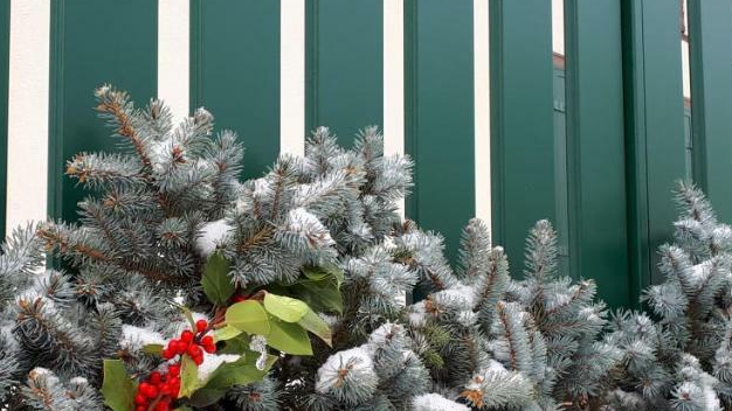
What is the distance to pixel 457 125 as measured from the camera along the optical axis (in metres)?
1.57

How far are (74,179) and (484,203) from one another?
216 cm

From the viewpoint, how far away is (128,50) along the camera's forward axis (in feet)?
3.95

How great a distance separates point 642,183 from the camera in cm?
185

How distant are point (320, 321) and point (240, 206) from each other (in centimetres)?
18

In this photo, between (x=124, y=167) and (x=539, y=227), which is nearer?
(x=124, y=167)

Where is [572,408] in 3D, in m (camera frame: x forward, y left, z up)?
(1.35, -0.31, -0.30)

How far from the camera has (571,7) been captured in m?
1.82

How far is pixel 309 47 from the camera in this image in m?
1.41

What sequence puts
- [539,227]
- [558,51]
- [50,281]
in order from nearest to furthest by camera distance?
1. [50,281]
2. [539,227]
3. [558,51]

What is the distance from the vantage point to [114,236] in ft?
3.40

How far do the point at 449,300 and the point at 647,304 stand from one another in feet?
2.45

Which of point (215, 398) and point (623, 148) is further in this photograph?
point (623, 148)

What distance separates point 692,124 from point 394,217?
1047 millimetres

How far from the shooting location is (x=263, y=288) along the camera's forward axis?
1026mm

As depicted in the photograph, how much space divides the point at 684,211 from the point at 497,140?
1.61ft

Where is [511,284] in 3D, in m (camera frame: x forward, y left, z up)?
(1.33, -0.21, -0.12)

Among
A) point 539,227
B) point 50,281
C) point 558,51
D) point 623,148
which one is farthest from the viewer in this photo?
point 558,51

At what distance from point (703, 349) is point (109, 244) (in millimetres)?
1075

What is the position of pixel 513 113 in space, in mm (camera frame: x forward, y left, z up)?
(1666, -262, 162)

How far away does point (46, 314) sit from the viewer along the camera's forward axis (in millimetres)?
855

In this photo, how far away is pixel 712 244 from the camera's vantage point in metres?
1.74
